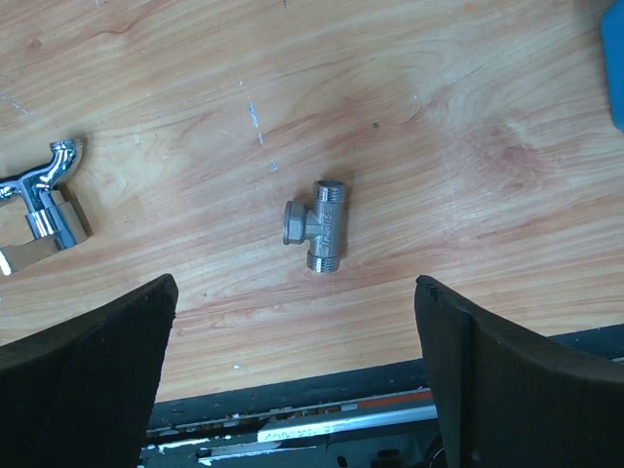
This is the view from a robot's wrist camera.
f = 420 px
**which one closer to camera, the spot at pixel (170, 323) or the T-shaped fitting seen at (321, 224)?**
Should be the spot at pixel (170, 323).

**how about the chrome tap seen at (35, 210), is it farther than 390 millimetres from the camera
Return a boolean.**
False

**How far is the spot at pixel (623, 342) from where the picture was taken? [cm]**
It's roughly 25 centimetres from the lens.

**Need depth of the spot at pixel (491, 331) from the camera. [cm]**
I'd estimate 9 centimetres.

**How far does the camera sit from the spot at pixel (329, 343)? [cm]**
About 28 centimetres.

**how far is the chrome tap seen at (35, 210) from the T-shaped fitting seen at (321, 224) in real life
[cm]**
Best guess: 18 centimetres.

